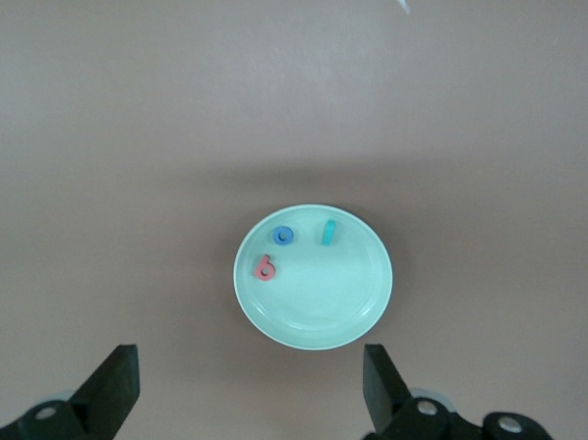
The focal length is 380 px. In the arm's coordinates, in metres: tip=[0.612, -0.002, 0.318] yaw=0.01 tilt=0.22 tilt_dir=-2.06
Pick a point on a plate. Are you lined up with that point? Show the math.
Plate: pixel (314, 277)
Spot straight below the gripper: (295, 186)
Gap right in the picture ≈ 0.025 m
Gap up in the picture ≈ -0.119 m
Picture right, in the arm's axes = (cos(yaw), sin(yaw)) = (cos(0.01), sin(0.01)) = (1.000, 0.010)
Picture up, in the arm's axes = (-sin(yaw), cos(yaw)) = (-0.010, 1.000)
Move = gap right × picture right + gap up × picture up = 0.025 × (1.000, 0.010) + (-0.119) × (-0.010, 1.000) = (0.026, -0.119) m
Target = tip + move = (0.612, -0.002) + (0.026, -0.119) = (0.638, -0.121) m
Length of the move = √(0.026² + (-0.119)²) = 0.122 m
Lined up (within 0.02 m)? 0.122 ≥ 0.02, so no
